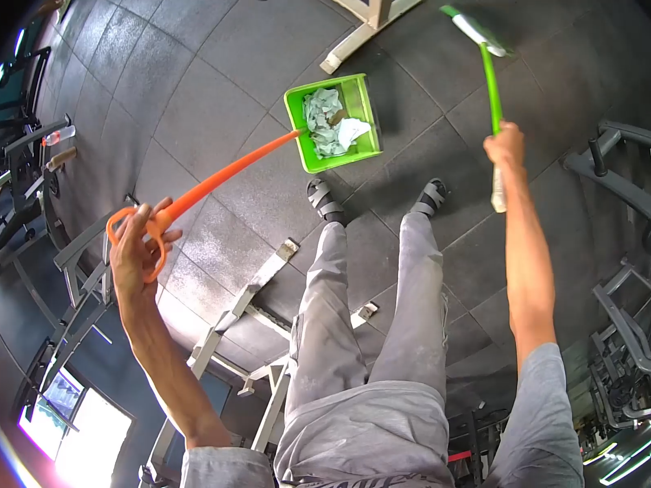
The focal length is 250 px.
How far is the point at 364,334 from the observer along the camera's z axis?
4.809ft

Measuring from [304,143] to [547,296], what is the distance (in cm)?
83.4

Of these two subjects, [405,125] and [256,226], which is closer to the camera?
[405,125]

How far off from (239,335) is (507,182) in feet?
6.018

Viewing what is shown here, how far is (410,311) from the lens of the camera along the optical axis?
1.781 ft

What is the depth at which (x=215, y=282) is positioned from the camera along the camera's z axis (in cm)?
150.4

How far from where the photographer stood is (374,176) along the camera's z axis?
995 mm

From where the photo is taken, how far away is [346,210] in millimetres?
1080

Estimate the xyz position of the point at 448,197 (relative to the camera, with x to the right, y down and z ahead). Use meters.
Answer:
(0.518, -0.200, 0.961)

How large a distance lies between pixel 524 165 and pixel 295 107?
2.343 feet

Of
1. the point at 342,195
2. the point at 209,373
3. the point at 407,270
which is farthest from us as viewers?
the point at 209,373

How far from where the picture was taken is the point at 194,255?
1.421 meters

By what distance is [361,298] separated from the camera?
1.342m

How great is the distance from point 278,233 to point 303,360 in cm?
78.8

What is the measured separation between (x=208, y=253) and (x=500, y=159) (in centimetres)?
143.4

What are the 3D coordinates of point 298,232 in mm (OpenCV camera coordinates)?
(-128, -55, 1192)

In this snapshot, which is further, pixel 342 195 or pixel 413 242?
pixel 342 195

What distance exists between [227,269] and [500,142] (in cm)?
142.5

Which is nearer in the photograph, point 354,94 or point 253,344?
point 354,94

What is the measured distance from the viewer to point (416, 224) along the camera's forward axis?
0.864m

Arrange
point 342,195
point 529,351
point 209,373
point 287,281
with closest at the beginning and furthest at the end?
1. point 529,351
2. point 342,195
3. point 287,281
4. point 209,373

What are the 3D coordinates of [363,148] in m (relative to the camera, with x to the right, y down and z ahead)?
(0.137, -0.356, 0.880)

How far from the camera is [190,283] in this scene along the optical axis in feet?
5.126
